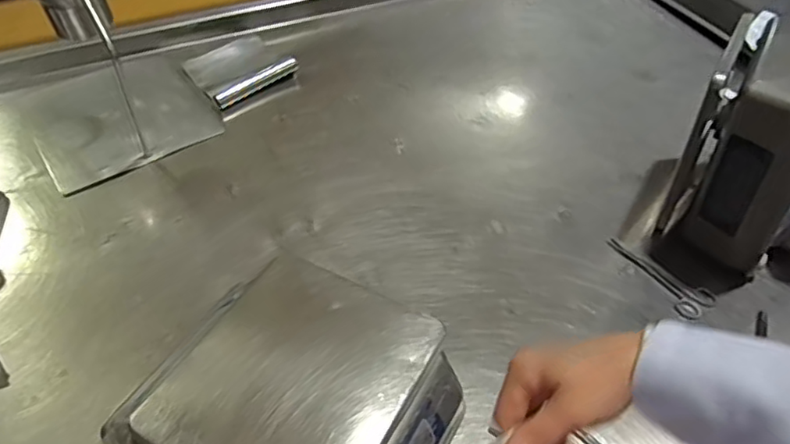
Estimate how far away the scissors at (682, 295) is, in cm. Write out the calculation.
Edges: (606, 241), (714, 305)
Real size across the view: about 15.7 cm
Size in the image = sqrt((714 - 606)^2 + (305 - 241)^2) = 126 px
Focal length: about 590 px
Distance = focal length * real size / size in the image = 590 * 15.7 / 126 = 73.5 cm
